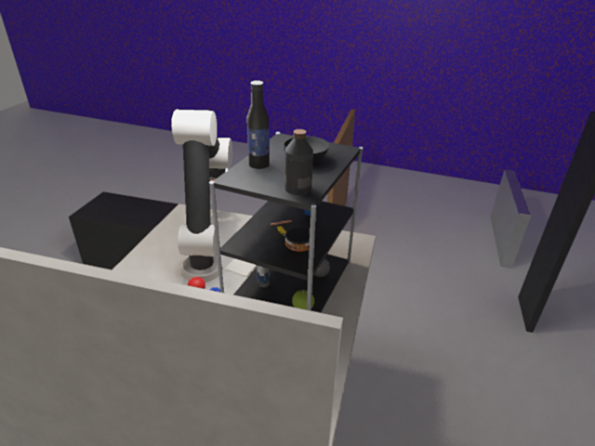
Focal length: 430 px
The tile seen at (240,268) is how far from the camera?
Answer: Approximately 1.56 metres.
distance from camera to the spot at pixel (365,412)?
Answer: Approximately 2.00 metres.
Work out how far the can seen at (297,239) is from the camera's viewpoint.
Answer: Approximately 1.25 metres.
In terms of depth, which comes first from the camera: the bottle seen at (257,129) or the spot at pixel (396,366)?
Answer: The bottle seen at (257,129).
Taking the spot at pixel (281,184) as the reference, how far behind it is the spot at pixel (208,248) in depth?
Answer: Approximately 0.29 metres.
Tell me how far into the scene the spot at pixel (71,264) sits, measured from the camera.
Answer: Approximately 0.64 metres.
